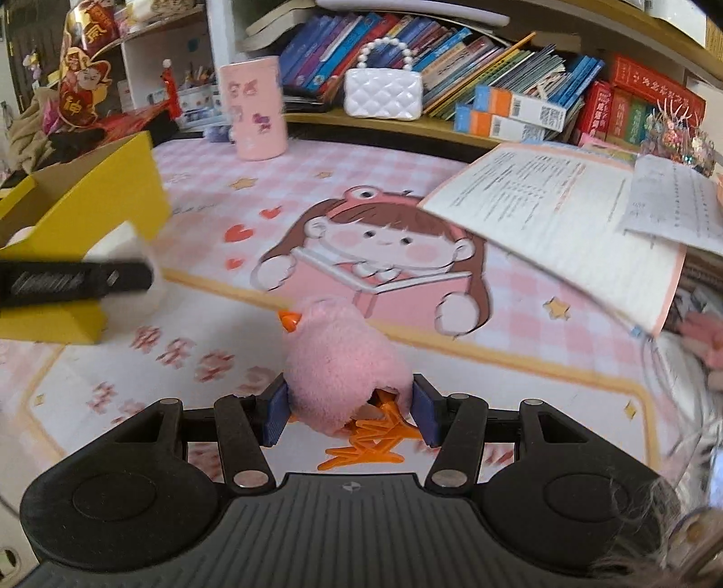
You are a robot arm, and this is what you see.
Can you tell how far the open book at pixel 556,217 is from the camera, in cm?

roughly 28.9 centimeters

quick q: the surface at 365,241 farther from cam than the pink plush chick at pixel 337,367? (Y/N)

Y

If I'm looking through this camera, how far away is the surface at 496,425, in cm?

roughly 8.4 centimeters

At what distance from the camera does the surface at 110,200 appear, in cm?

roughly 25.5 centimeters

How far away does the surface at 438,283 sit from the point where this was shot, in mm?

roughly 284 millimeters

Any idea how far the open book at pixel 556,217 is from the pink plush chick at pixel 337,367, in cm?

roughly 29.3 centimeters

